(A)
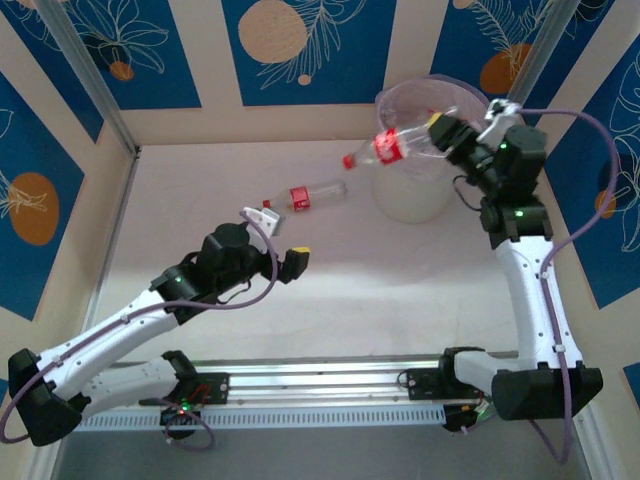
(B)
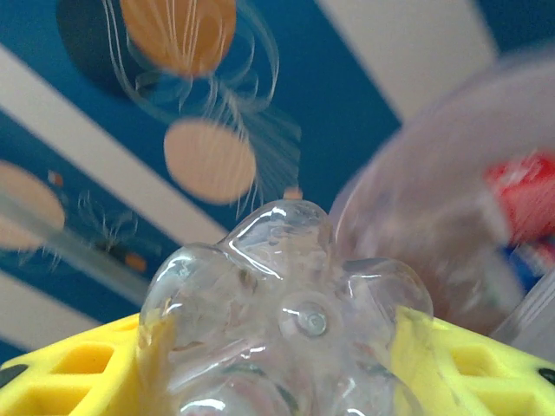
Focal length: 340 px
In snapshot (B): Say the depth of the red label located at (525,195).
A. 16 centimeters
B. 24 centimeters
B. 24 centimeters
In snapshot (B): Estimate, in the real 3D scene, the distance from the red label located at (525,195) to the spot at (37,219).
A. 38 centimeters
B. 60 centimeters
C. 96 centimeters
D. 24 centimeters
C. 96 centimeters
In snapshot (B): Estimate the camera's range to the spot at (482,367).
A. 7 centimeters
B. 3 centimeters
A. 7 centimeters
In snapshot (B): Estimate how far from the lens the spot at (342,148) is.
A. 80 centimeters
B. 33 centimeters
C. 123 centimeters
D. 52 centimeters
D. 52 centimeters
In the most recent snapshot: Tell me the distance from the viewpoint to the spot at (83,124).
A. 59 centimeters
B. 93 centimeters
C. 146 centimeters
A. 59 centimeters
